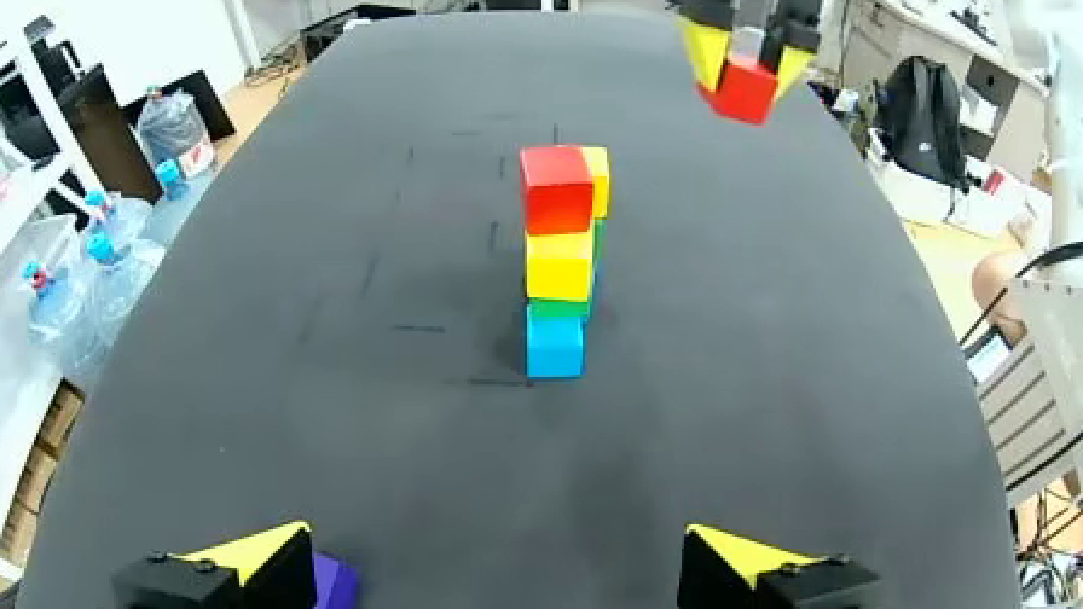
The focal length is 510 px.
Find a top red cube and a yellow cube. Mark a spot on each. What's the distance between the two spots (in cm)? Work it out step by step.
Top red cube: at (554, 172), depth ~ 21.5 cm
Yellow cube: at (559, 262), depth ~ 23.0 cm
Gap in the image plane ~ 3.8 cm
Depth gap = 23.0 - 21.5 = 1.5 cm
Straight-line distance = sqrt(gap in the image plane**2 + depth gap**2) = sqrt(3.8**2 + 1.5**2) = 4.1 cm
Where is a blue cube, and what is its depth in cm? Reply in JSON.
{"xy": [554, 337], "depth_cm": 27.2}
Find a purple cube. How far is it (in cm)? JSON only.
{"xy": [334, 576], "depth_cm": 20.4}
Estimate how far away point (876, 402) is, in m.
0.26
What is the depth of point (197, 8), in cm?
189.7
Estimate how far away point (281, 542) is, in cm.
9.3
